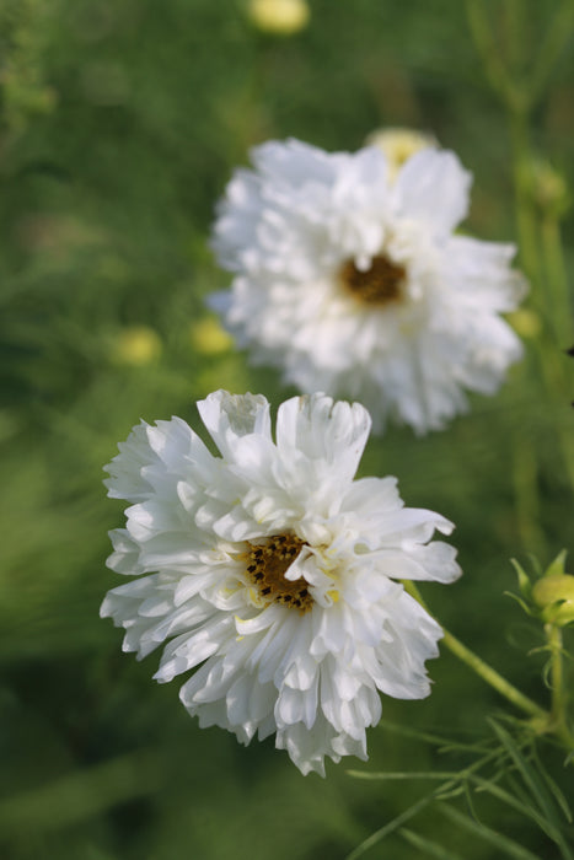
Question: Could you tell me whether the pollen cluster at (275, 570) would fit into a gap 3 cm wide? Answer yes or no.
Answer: yes

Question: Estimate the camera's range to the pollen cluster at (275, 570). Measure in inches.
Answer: 9.7

